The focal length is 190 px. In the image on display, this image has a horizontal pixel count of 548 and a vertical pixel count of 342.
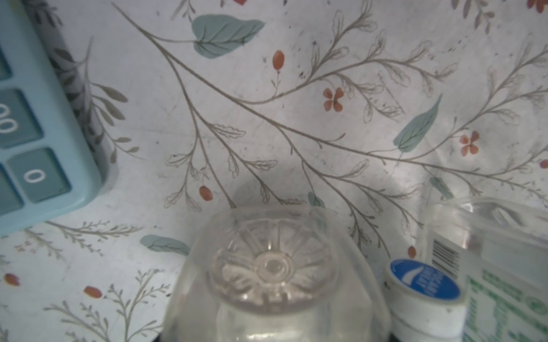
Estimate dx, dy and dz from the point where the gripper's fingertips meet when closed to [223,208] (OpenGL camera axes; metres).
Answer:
(-0.027, 0.032, -0.010)

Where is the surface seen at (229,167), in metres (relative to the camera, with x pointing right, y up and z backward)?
(-0.024, 0.002, -0.101)

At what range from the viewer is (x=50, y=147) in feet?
0.255

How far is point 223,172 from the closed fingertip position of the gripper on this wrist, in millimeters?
57

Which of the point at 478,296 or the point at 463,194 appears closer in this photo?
the point at 478,296

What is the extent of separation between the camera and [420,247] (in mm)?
119

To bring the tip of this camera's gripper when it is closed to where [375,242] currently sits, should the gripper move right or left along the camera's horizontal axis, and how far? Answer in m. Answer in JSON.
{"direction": "right", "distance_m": 0.063}

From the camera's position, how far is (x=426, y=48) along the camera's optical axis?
0.103 metres

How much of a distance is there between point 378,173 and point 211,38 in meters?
0.110

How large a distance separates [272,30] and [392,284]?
0.122 metres

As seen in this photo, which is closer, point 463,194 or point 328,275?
point 328,275

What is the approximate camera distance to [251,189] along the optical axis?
10.5 centimetres

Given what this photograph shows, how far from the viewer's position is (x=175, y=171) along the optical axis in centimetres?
9.8

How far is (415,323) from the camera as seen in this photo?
75 mm

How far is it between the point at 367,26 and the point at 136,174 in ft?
0.449

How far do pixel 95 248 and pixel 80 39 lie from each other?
0.094 meters

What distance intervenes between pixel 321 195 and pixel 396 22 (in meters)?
0.093

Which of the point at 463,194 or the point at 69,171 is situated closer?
the point at 69,171

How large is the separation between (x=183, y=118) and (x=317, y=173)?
0.075 metres

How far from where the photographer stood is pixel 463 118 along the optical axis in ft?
0.368

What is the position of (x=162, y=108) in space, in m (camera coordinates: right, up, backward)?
(-0.054, 0.028, -0.093)

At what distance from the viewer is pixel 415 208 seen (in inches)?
4.65

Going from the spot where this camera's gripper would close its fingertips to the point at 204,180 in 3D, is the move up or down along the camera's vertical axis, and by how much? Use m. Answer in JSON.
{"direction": "up", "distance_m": 0.046}

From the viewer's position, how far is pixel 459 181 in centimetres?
11.9

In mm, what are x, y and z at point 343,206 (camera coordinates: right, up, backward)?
(40, -19, -112)
